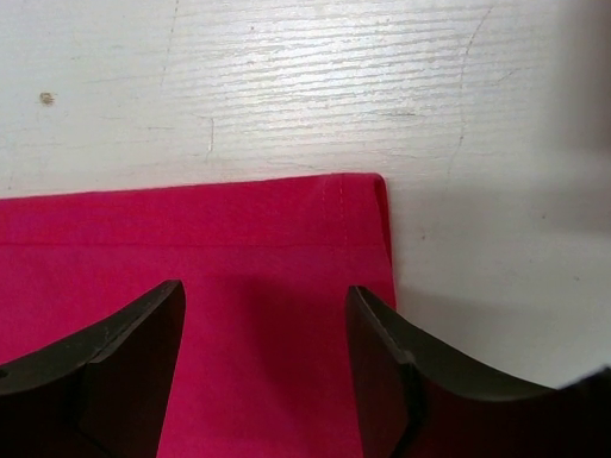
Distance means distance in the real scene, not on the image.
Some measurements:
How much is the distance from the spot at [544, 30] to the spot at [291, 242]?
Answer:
108 millimeters
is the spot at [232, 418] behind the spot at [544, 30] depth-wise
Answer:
Yes
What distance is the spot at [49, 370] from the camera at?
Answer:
76 millimeters
